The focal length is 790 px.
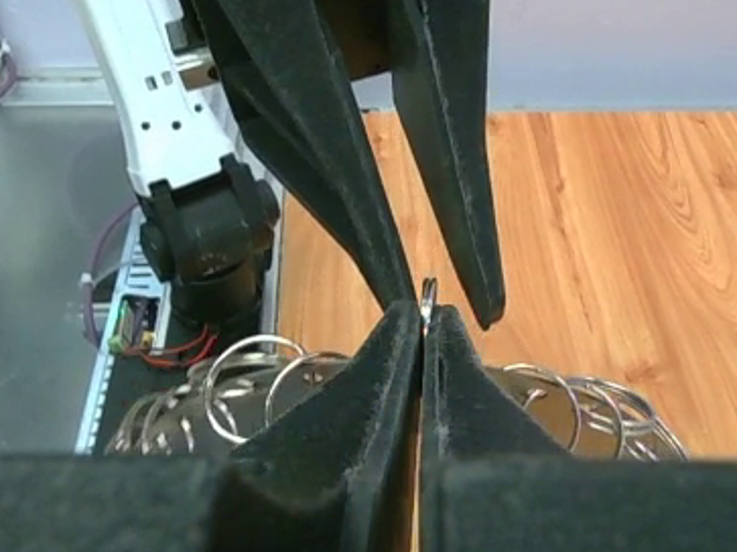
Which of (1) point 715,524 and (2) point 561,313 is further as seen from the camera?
(2) point 561,313

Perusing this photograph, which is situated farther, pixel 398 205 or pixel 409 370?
pixel 398 205

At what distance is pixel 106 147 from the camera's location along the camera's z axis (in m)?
0.773

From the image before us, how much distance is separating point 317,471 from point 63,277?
0.642 metres

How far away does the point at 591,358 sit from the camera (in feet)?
2.016

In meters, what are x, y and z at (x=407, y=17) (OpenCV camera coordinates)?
(0.008, -0.054, 0.162)

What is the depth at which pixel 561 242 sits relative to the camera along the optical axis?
692mm

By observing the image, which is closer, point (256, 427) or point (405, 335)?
point (405, 335)

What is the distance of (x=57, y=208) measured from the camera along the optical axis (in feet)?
2.375

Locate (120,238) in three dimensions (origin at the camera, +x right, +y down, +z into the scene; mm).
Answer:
(-209, -33, 700)

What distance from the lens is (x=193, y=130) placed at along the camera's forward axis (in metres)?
0.516

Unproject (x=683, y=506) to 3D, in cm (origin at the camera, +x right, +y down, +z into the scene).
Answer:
(1.3, 1.0, 3.2)

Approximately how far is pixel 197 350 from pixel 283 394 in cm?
8.5

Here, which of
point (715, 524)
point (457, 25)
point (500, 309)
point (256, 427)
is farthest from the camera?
point (256, 427)

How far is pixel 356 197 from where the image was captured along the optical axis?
16.5cm

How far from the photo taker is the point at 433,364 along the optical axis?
4.46 inches

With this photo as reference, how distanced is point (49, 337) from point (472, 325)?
324mm

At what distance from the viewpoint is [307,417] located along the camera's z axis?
9.4 centimetres

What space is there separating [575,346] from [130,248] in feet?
1.240

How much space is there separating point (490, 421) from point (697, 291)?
2.050 ft

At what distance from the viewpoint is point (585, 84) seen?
2.785 ft

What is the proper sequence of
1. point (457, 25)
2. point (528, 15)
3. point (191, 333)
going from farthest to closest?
point (528, 15) → point (191, 333) → point (457, 25)

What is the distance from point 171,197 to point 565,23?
0.473m
